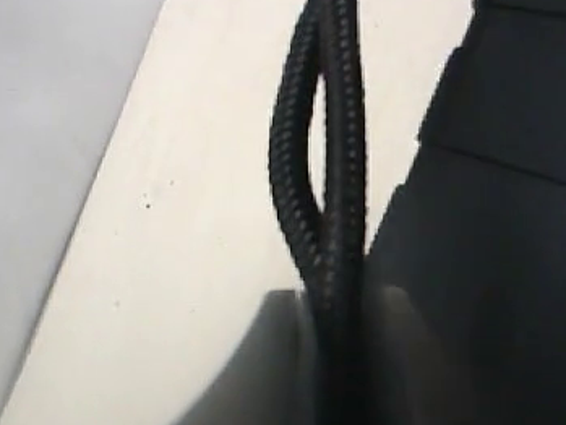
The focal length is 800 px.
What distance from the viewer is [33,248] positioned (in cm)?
36.1

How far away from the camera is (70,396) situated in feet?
1.13

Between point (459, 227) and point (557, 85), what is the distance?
39 mm

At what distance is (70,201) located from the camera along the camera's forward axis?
0.37 metres

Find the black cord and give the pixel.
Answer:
[321, 145]

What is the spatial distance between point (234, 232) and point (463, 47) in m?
0.14

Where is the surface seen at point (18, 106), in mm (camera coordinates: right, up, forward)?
(-110, 45, 342)

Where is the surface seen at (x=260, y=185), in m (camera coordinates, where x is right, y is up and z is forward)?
(-0.009, 0.010, 0.309)

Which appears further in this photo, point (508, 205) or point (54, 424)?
point (54, 424)

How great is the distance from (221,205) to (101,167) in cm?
8.2

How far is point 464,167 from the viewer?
184 millimetres

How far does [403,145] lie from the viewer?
27.3cm

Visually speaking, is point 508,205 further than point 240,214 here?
No

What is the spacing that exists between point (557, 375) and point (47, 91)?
260 mm

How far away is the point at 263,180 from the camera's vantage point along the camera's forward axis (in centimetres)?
30.9

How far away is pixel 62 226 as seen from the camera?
1.209 ft

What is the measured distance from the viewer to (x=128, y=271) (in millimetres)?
343
